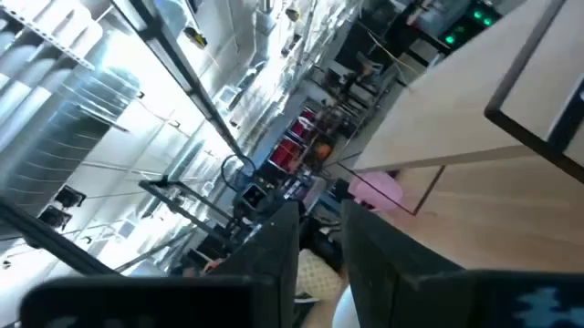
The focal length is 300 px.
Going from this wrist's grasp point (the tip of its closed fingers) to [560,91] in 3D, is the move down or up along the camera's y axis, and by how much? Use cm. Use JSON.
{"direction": "up", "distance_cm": 6.0}

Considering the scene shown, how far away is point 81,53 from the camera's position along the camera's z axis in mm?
1631

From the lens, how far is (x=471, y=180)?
1.509 feet

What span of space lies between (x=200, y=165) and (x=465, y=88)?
10.475 ft

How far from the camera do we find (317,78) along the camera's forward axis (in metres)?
3.687

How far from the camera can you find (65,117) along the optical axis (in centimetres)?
175.8

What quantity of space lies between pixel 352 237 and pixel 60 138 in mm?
2207

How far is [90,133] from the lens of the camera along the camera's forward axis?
6.421ft

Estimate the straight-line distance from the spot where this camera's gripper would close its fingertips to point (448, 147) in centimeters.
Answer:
19.4

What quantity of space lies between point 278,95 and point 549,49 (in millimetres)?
3428

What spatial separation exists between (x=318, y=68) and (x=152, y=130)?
2.072m

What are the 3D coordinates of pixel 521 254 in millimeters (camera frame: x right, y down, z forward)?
(239, 94, 305)

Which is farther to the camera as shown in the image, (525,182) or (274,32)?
(274,32)

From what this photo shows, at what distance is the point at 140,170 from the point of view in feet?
9.702

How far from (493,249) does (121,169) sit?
2955 mm

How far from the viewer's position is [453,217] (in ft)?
1.469

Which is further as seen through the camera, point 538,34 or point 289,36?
point 289,36

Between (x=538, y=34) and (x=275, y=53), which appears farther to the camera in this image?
(x=275, y=53)

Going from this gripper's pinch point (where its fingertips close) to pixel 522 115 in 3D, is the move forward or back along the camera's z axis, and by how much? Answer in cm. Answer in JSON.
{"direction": "forward", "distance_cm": 7.8}

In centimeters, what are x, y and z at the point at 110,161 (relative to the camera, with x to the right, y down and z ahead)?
(-153.9, -1.9, 251.9)

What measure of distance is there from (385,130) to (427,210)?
0.164 m

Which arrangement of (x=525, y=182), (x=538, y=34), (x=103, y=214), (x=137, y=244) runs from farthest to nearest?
(x=137, y=244)
(x=103, y=214)
(x=525, y=182)
(x=538, y=34)

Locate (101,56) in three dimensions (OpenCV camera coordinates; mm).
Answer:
(-1145, -653, 1779)

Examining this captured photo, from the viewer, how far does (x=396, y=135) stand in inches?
16.69

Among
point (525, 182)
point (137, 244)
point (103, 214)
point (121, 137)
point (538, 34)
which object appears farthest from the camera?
point (137, 244)

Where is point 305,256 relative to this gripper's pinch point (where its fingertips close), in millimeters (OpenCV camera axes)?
(21, 193, 570)

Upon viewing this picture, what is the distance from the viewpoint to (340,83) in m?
3.670
